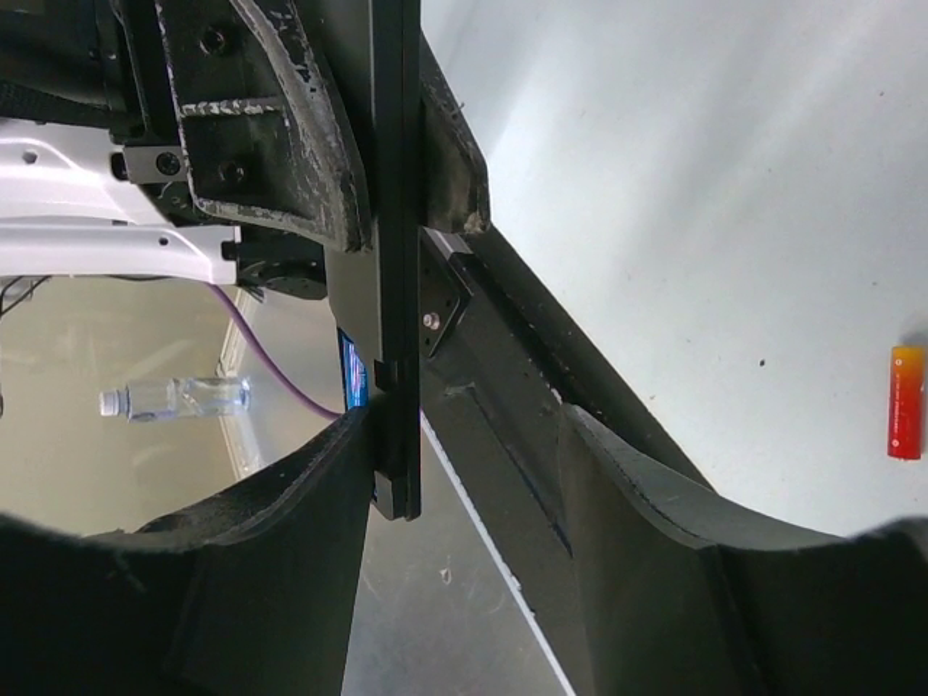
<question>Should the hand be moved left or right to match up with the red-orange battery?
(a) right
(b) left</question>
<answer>a</answer>
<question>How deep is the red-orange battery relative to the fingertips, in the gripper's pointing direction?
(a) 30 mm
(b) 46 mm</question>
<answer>b</answer>
